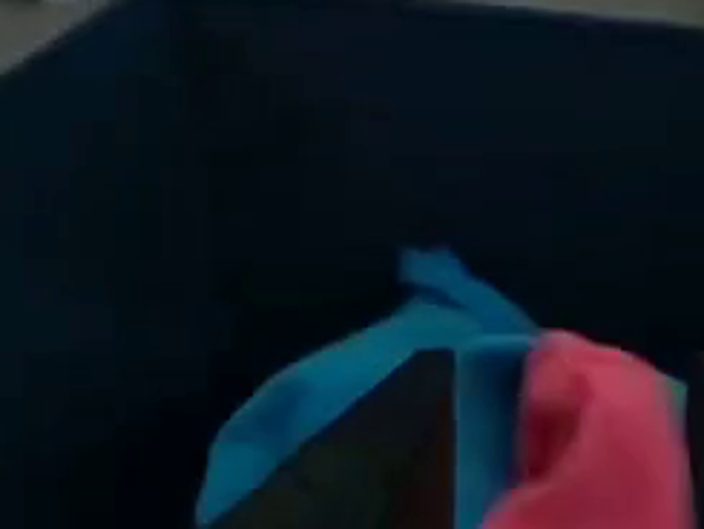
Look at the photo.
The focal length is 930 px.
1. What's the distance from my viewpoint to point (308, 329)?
38.0 centimetres
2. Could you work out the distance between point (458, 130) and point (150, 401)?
14.2 centimetres
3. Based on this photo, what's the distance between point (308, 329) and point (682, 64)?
17.9 centimetres
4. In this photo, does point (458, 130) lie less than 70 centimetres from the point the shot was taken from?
yep
